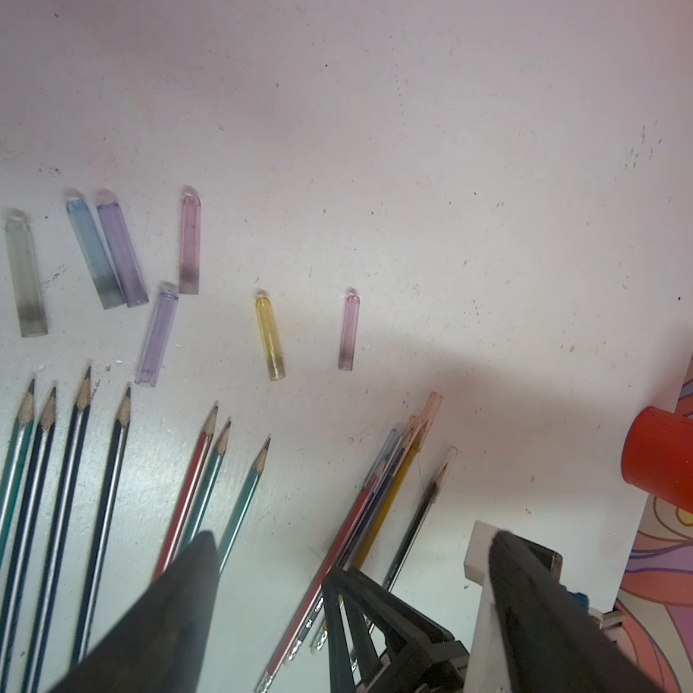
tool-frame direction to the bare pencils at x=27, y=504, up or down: Down
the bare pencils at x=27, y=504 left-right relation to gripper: Left
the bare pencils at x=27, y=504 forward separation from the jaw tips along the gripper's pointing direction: 7.3 centimetres
